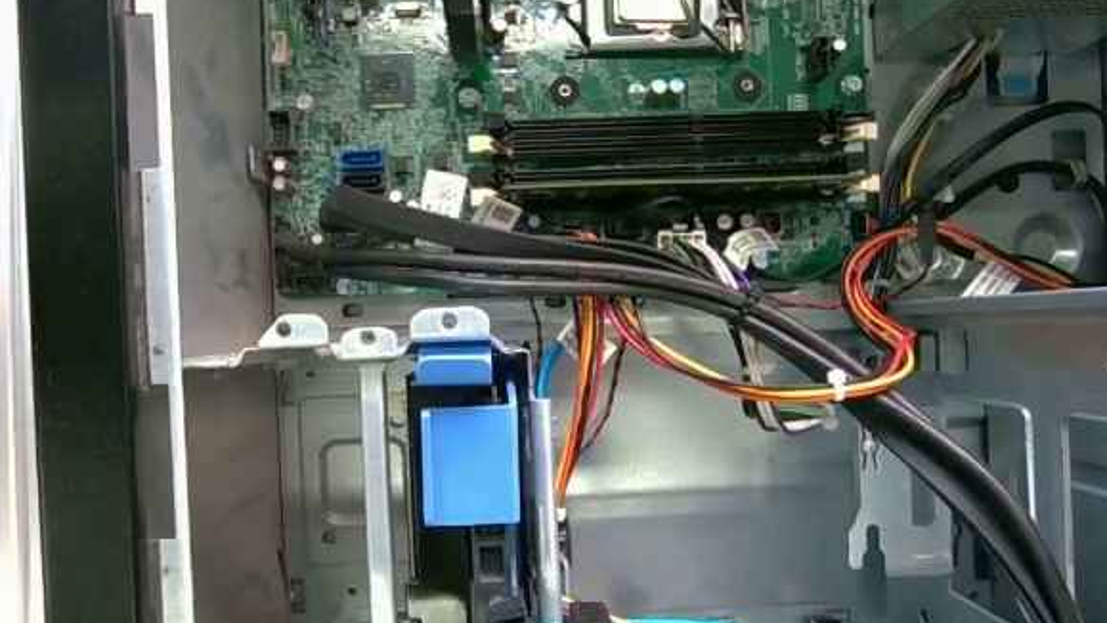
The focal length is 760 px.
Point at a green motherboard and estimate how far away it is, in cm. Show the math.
Position in the image: (366, 75)
Endpoints: (268, 53), (860, 28)
Size in the image = √((860 − 268)² + (53 − 28)²) = 593 px
Physical size ≈ 24.3 cm
Distance = focal length × physical size ÷ size in the image = 760 × 24.3 ÷ 593 = 31.1 cm
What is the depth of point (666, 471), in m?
0.325
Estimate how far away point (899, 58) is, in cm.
31.7
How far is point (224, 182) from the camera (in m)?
0.257
